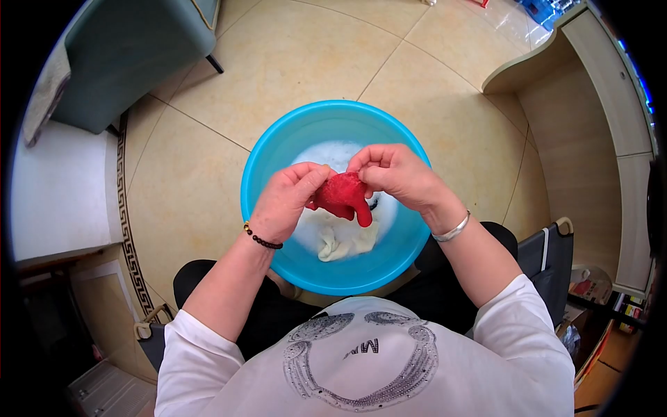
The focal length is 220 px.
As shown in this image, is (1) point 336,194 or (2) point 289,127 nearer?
(1) point 336,194

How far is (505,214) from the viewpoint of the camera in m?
0.742

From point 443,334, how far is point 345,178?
0.755 ft

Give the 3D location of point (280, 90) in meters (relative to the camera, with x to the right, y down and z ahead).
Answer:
(-0.220, -0.458, 0.711)

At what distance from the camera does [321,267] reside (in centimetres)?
44.1

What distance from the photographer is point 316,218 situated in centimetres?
49.5

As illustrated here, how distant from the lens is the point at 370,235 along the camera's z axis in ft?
1.582

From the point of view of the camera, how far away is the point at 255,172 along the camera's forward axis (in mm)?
375

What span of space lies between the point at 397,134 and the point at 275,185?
0.261 meters

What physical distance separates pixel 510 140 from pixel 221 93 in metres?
1.317

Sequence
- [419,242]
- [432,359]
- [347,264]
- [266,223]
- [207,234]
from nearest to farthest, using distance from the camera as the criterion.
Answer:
[432,359], [266,223], [419,242], [347,264], [207,234]

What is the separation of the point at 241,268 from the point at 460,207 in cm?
27.1

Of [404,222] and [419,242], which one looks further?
[404,222]

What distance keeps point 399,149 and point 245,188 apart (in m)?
0.275

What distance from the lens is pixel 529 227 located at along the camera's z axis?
30.53 inches

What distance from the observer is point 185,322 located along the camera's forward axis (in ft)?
0.639

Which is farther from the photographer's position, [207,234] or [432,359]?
[207,234]

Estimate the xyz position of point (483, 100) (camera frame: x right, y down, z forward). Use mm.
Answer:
(675, -509, 730)

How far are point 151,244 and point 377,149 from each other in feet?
3.229

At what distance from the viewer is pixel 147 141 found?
0.686 meters

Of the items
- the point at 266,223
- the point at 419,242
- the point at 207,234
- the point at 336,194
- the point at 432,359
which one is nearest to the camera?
the point at 432,359

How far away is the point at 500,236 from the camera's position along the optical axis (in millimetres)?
311

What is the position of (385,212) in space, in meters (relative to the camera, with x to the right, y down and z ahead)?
(0.109, 0.007, 0.490)
